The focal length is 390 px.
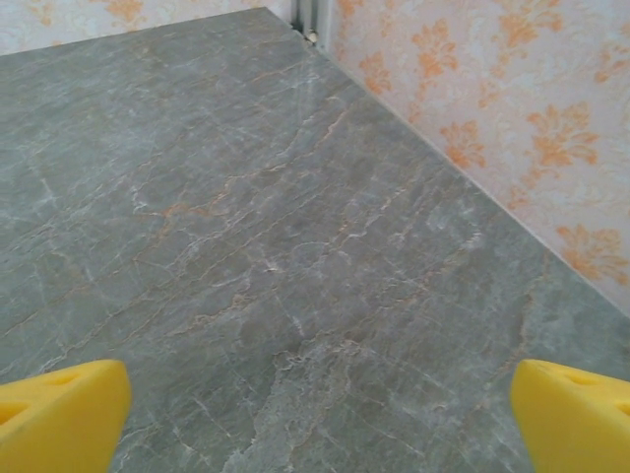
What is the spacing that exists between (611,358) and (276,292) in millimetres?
193

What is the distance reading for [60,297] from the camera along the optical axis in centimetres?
21.3

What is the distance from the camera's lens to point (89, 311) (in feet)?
0.686

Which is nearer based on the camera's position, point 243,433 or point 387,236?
point 243,433

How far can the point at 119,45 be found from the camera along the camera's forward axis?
1.253 feet

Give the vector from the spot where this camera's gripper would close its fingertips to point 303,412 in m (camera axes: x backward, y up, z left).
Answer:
(-0.092, -0.051, 0.008)

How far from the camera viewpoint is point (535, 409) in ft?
0.275

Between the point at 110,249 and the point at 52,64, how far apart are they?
23.7 centimetres

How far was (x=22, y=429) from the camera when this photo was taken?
0.062m

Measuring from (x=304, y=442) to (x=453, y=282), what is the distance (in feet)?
0.417

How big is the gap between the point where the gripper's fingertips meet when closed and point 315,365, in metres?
0.112

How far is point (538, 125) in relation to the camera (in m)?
0.287

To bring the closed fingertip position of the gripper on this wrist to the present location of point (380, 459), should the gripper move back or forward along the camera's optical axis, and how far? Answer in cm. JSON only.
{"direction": "forward", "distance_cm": 8.2}

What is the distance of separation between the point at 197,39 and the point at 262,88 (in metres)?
0.112

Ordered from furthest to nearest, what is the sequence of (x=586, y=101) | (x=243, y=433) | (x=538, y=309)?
(x=586, y=101), (x=538, y=309), (x=243, y=433)

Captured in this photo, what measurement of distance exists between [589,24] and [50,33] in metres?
0.450

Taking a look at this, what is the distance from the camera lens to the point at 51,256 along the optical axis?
22.9 cm

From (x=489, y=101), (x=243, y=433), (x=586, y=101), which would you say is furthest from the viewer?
(x=489, y=101)

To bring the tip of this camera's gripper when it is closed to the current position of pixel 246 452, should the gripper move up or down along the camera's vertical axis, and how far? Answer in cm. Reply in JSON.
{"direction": "down", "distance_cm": 6.4}

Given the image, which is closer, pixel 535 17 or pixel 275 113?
pixel 535 17

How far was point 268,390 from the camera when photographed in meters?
0.191

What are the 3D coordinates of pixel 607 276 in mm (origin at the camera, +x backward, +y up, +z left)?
(-286, -32, -217)

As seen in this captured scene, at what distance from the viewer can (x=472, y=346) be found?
0.697 feet

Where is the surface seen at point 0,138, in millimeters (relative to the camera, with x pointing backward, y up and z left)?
(-288, 72, 241)

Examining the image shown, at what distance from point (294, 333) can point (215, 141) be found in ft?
0.564

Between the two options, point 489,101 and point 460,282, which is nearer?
point 460,282

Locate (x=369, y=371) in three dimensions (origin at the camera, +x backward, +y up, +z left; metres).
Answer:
(-0.200, -0.072, -0.026)
